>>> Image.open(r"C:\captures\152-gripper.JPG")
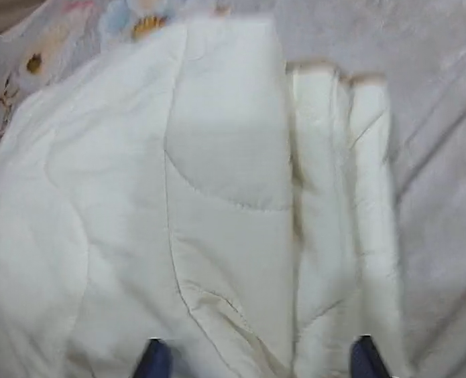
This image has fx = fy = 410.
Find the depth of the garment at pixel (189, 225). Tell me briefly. 5.6 inches or so.
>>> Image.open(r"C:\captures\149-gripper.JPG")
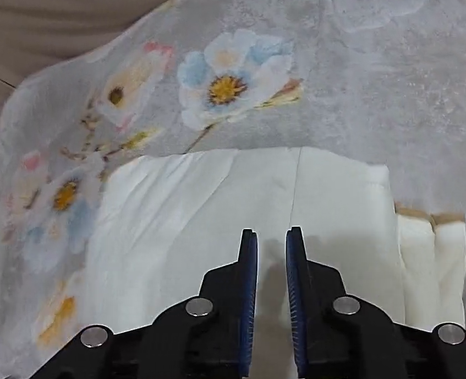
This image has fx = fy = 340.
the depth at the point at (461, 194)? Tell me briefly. Somewhere near 9.0 inches.
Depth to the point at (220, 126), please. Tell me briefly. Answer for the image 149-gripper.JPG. 16.1 inches or so.
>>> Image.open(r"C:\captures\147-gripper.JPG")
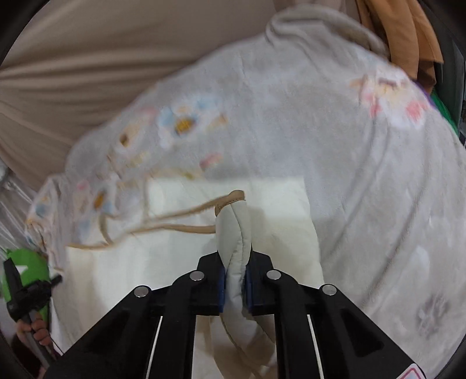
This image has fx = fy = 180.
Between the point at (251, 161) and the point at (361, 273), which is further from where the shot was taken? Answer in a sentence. The point at (251, 161) lies farther out.
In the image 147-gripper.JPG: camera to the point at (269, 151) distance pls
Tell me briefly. Depth: 10.2 inches.
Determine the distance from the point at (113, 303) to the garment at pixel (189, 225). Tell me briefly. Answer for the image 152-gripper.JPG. Around 1.5 inches.
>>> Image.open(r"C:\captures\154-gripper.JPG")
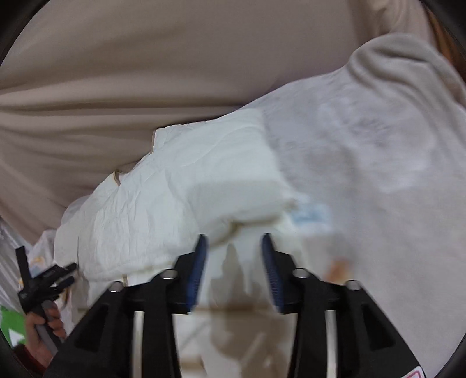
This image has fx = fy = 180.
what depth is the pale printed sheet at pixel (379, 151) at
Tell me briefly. Roughly 5.8 inches.
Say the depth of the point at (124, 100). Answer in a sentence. That's 10.5 inches.
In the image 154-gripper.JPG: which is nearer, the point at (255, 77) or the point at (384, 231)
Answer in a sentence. The nearer one is the point at (384, 231).
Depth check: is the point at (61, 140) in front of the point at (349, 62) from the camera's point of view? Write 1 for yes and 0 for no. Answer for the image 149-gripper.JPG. 0
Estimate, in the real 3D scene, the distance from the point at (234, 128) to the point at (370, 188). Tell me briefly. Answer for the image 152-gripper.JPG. About 2.6 inches, straight-line.
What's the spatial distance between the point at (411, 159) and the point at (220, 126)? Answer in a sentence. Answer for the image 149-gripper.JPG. It's about 8.9 inches.
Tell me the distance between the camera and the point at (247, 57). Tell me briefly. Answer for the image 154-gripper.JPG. 10.3 inches.
